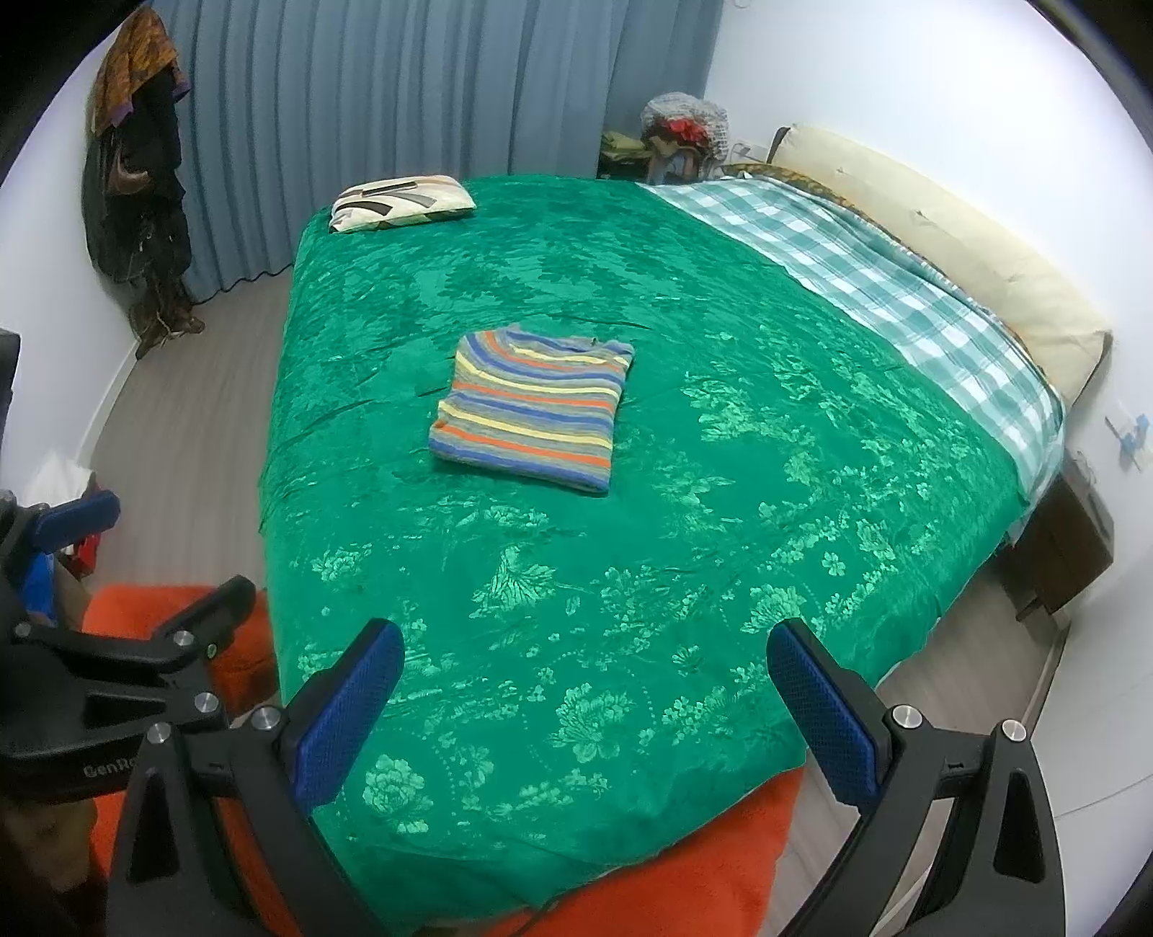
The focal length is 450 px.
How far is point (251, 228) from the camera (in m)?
1.51
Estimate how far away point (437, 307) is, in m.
0.66
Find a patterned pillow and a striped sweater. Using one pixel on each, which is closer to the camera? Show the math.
Patterned pillow: at (400, 202), depth ≈ 91.6 cm
Striped sweater: at (533, 411), depth ≈ 49.5 cm
Depths: 49.5 < 91.6
Answer: striped sweater
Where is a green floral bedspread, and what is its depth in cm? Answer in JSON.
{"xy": [720, 504], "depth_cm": 45.7}
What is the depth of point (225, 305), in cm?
156.5
